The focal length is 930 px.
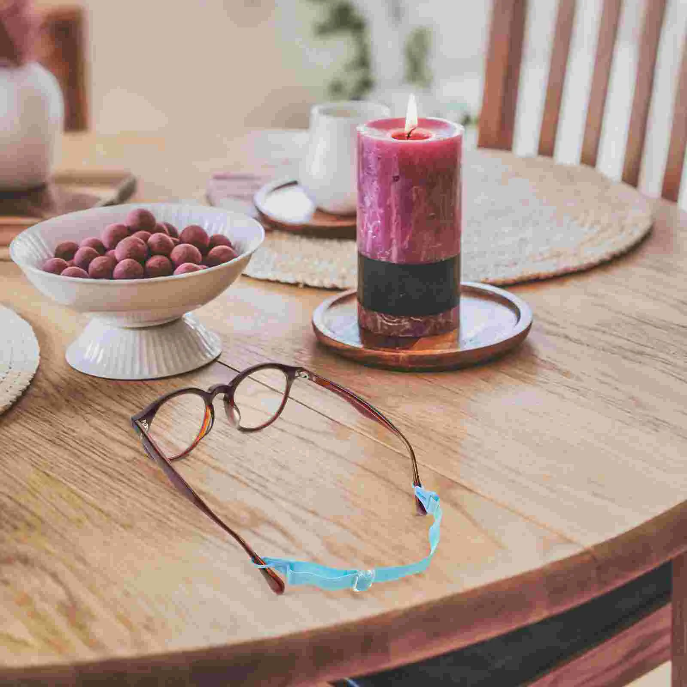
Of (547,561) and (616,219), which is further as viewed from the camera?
(616,219)

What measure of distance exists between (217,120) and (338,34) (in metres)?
0.60

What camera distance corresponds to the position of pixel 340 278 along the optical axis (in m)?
0.99

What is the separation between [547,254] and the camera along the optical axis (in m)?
1.04

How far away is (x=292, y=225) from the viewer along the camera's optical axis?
1.12 metres

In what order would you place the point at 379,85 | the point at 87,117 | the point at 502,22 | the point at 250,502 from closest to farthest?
1. the point at 250,502
2. the point at 502,22
3. the point at 87,117
4. the point at 379,85

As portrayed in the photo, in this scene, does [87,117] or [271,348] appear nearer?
[271,348]

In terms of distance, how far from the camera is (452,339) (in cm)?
82

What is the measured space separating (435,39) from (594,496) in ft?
11.8

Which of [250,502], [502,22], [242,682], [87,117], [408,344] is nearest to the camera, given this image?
[242,682]

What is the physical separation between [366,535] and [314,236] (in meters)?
0.60

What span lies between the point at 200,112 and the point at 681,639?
318cm

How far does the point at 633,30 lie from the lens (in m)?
3.41

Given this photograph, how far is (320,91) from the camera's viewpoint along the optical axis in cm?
385

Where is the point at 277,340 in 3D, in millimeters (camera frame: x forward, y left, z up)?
(862, 62, 3)

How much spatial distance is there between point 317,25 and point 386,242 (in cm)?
314

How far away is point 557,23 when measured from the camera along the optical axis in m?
1.52

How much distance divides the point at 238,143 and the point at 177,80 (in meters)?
2.19

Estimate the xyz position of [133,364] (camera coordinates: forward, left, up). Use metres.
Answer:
(0.79, 0.18, -0.02)

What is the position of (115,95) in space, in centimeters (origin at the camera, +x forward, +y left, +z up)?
(348, 86, 93)

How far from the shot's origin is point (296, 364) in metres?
0.81

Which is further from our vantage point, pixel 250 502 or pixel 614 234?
pixel 614 234

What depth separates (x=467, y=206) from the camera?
1.22 meters
